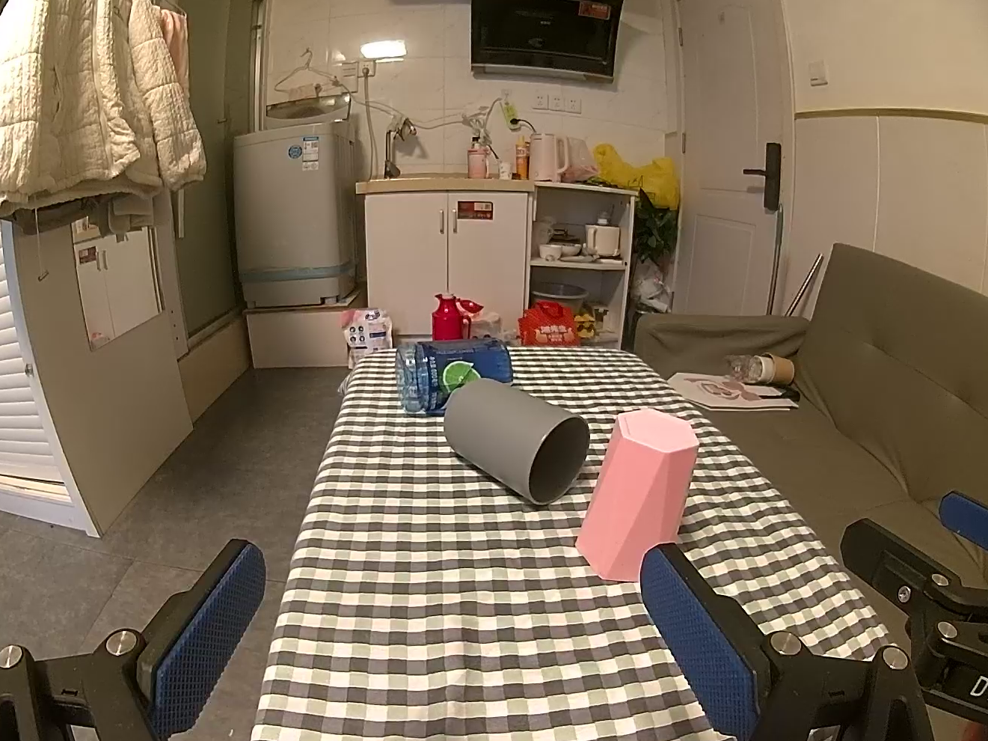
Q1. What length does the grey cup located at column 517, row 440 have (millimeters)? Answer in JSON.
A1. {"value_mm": 119}

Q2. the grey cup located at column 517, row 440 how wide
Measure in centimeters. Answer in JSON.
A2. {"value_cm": 7.0}

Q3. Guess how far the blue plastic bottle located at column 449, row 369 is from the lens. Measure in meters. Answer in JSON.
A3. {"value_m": 0.448}

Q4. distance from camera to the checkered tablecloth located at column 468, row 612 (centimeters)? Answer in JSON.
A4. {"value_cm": 24.9}

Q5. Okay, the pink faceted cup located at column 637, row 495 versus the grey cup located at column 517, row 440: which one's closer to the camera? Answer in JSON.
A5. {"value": "pink faceted cup"}

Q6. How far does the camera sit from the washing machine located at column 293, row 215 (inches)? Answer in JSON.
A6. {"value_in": 67.8}

